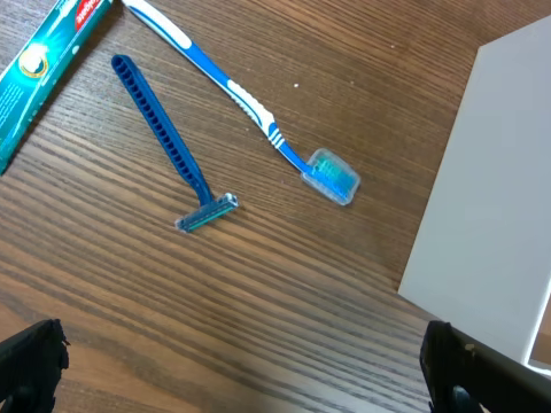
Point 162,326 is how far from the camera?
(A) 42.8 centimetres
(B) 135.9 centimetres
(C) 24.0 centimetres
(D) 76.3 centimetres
C
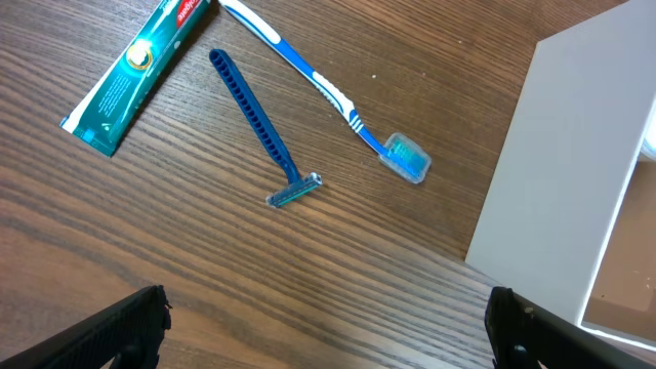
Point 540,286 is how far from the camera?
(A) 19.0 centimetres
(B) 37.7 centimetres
A
